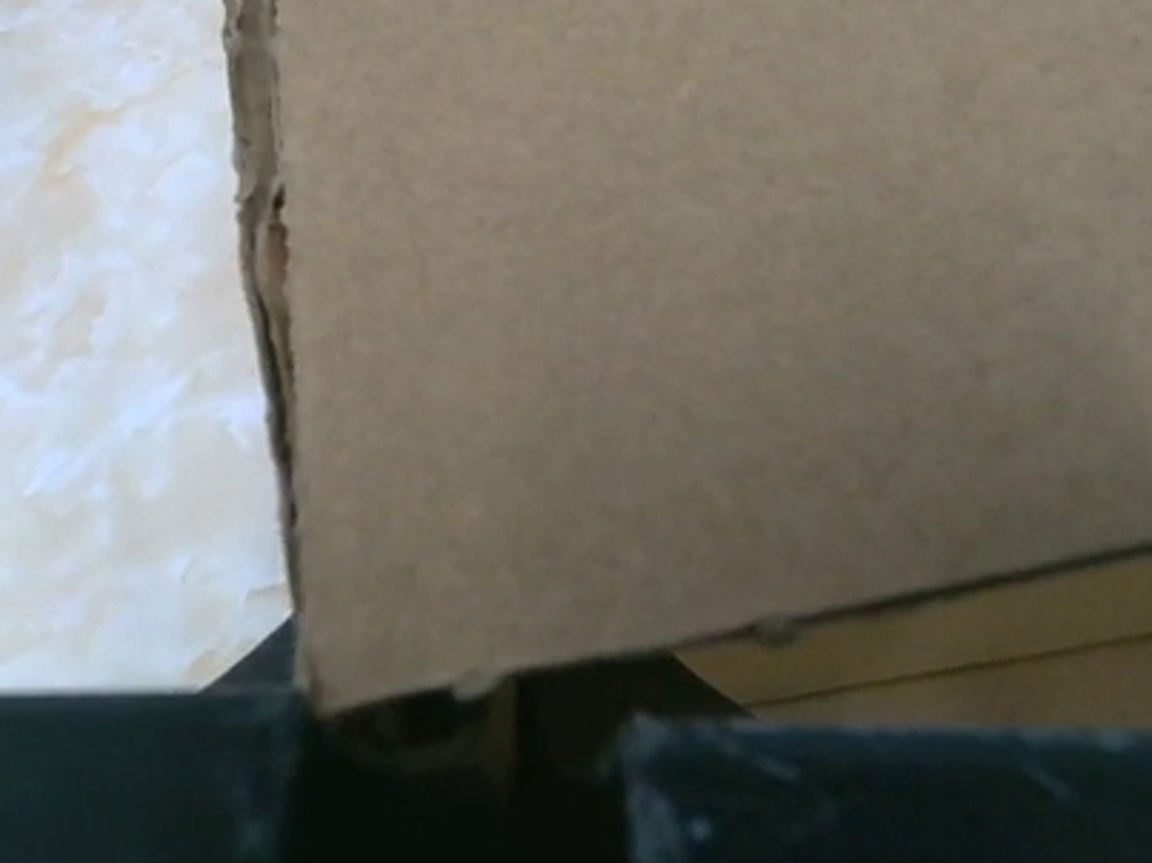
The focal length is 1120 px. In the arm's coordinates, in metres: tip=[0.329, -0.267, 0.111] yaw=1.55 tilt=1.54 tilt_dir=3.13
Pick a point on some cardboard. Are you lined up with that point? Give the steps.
Cardboard: at (804, 158)
Where the gripper would land if lowered vertically: (473, 502)
Offset right in the image ~ 0.039 m
Offset up in the image ~ -0.013 m (measured in the arm's xy plane; from this camera angle, the point appears above the landing spot)
Image right, in the arm's axes = (cos(yaw), sin(yaw)) = (cos(1.55), sin(1.55)) = (0.021, 1.000)
Image up, in the arm's axes = (-sin(yaw), cos(yaw)) = (-1.000, 0.021)
Move = offset right * image right + offset up * image up = 0.039 * (0.021, 1.000) + (-0.013) * (-1.000, 0.021) = (0.014, 0.039) m
Target = tip + move = (0.329, -0.267) + (0.014, 0.039) = (0.343, -0.228) m
Distance to move = sqrt(0.014**2 + 0.039**2) = 0.041 m
Lined up (within 0.02 m)? 0.041 >= 0.02, so no
